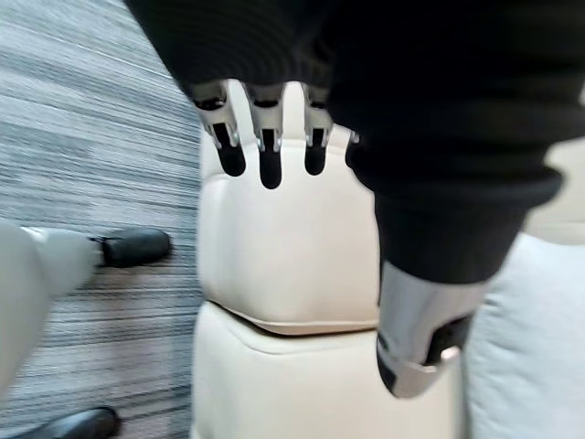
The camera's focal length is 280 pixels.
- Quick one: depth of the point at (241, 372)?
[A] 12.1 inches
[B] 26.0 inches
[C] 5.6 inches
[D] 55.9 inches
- A
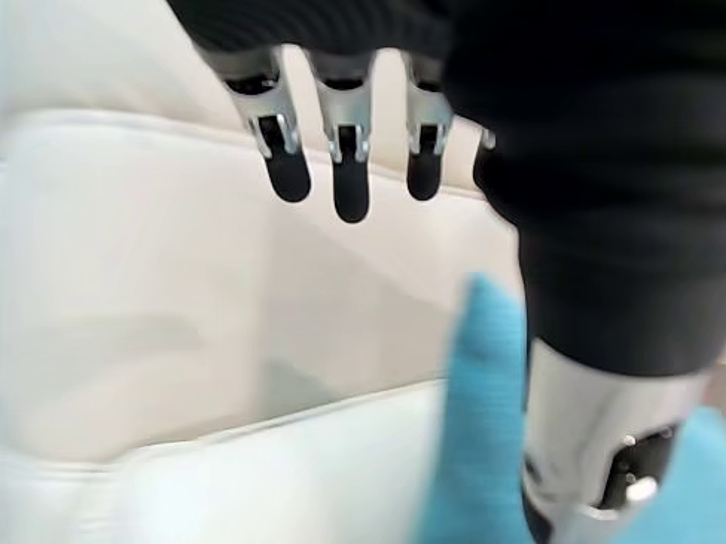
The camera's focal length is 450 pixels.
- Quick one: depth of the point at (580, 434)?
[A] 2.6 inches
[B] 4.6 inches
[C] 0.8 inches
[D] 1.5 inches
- A
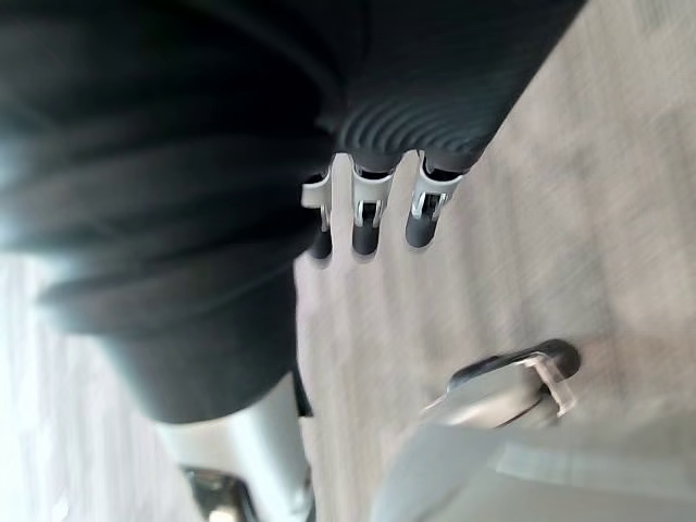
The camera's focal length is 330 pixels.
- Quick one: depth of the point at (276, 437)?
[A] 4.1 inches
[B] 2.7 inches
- B
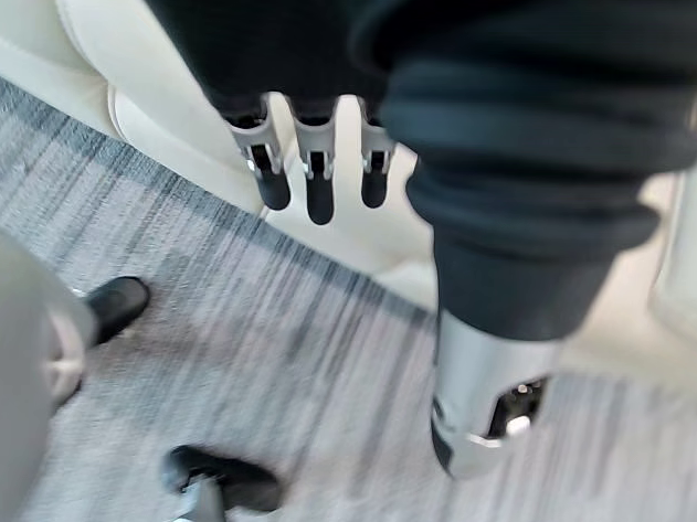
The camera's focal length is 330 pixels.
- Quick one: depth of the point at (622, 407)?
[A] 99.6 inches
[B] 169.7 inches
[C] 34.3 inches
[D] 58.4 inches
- C
